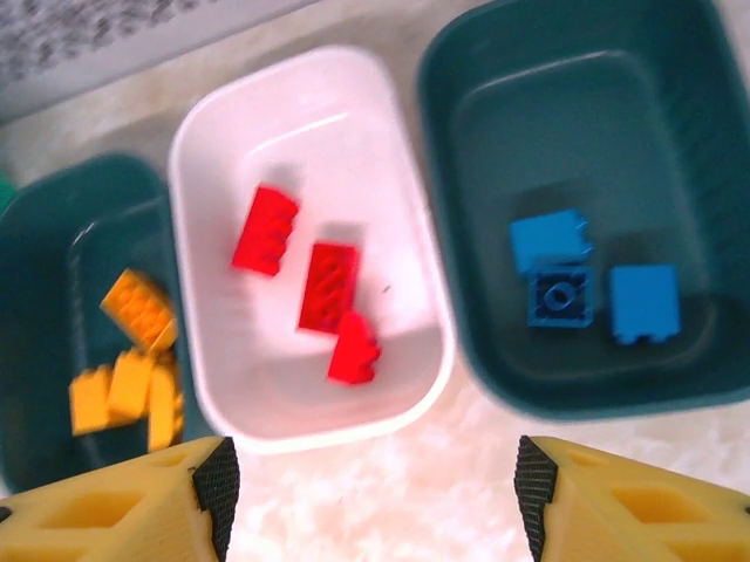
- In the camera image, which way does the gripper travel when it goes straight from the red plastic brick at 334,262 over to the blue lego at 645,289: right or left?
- Right
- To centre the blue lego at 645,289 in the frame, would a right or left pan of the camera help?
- Right
